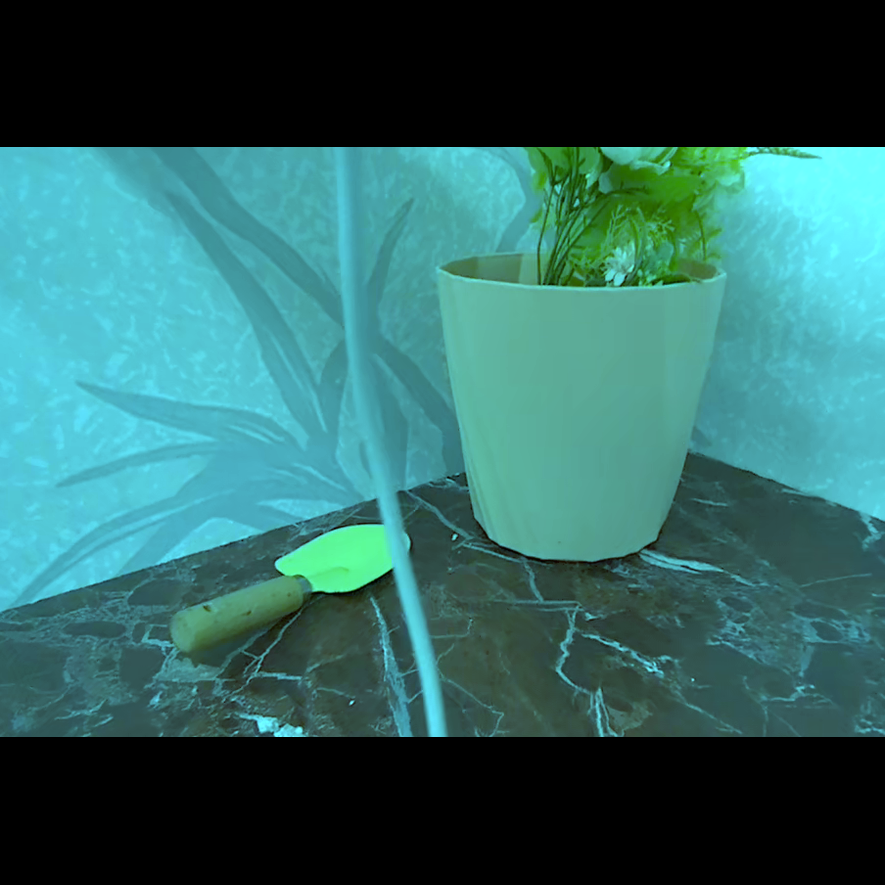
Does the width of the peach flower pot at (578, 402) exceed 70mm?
Yes.
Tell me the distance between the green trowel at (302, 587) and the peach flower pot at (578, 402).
My estimate is 205mm.
